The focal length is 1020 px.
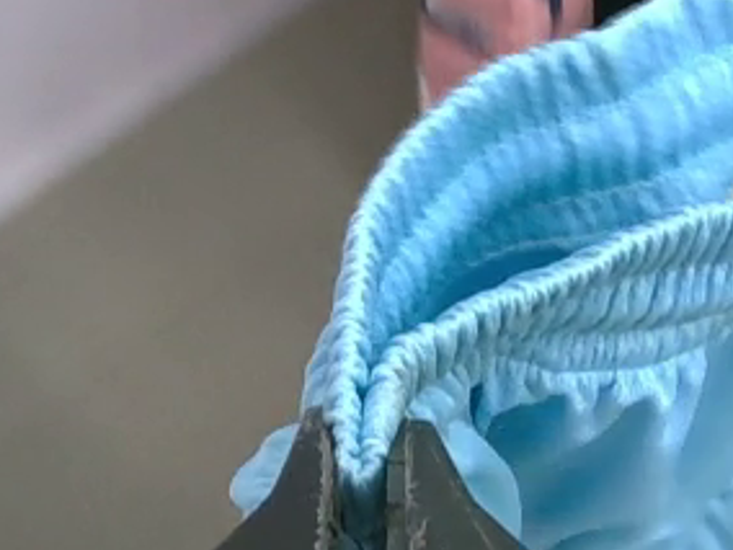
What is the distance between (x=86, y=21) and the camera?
701mm

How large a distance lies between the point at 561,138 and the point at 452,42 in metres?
0.30

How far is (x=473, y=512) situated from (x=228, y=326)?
0.59 meters

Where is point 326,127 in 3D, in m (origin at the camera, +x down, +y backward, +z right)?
(-0.109, -0.764, -0.029)

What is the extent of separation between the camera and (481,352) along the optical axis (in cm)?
16.7

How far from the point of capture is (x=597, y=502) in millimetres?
212

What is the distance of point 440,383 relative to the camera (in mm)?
162

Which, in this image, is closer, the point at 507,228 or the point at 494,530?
the point at 494,530

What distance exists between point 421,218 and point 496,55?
0.996ft

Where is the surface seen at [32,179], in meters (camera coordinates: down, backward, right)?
(-0.070, -0.756, -0.246)

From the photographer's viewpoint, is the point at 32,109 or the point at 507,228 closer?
the point at 507,228

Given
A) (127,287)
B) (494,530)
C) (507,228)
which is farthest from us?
(127,287)

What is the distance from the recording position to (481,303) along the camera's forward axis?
160 mm

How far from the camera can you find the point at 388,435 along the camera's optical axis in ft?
0.45

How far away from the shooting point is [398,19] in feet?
2.67

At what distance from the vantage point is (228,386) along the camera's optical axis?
2.180 feet

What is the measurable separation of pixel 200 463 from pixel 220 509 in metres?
0.03

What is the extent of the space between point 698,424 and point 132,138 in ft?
2.08

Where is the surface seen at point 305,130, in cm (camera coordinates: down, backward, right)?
(-10.8, -76.5, -4.5)

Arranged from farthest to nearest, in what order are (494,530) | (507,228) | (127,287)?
(127,287), (507,228), (494,530)

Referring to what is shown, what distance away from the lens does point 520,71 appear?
17.9cm

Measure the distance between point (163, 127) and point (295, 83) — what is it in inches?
4.17
